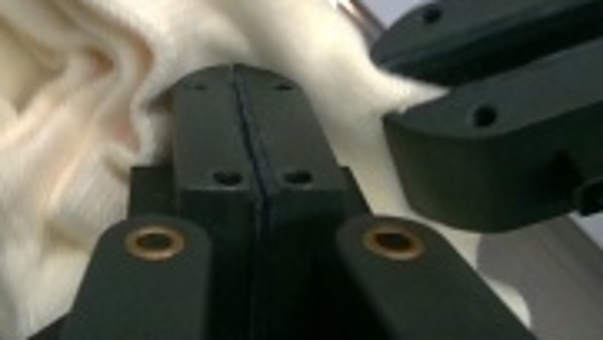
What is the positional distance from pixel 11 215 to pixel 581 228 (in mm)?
118

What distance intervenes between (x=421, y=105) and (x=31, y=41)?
0.166 feet

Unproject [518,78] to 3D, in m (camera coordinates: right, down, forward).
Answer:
(0.026, -0.012, 0.097)

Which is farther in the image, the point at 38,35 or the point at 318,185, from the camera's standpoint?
the point at 38,35

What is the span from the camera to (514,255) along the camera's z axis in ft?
0.521

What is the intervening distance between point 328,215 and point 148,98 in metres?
0.033

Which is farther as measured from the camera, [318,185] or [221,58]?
[221,58]

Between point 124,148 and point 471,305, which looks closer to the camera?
point 471,305

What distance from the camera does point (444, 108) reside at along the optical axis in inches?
3.72

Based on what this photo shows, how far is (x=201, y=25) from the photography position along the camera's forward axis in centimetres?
9.1

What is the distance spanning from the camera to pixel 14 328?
92mm

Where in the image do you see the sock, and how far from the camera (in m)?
(68,21), 0.088 m

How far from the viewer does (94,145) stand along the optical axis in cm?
8.9

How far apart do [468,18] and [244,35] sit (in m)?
0.033

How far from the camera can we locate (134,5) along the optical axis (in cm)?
8.7

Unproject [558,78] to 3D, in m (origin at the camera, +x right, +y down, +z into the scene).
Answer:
(0.030, -0.011, 0.095)

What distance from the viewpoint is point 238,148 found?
7.1 centimetres

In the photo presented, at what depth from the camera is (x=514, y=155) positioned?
95 mm
